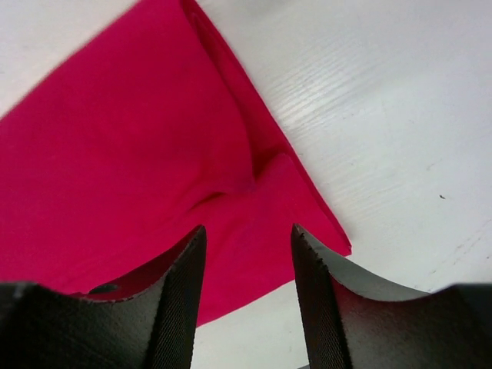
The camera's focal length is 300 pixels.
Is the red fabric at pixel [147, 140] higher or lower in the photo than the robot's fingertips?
higher
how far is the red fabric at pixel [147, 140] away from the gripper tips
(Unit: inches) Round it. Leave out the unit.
4
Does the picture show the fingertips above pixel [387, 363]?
yes
